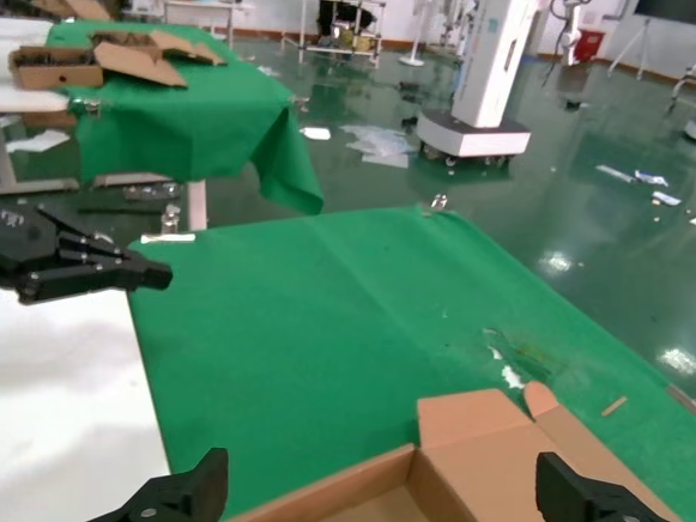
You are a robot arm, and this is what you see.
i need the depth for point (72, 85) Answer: 4.1 feet
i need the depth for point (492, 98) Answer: 8.8 feet
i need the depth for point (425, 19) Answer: 16.9 feet
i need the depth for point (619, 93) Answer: 16.9 feet
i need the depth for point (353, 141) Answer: 9.9 feet
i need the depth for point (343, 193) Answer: 7.8 feet
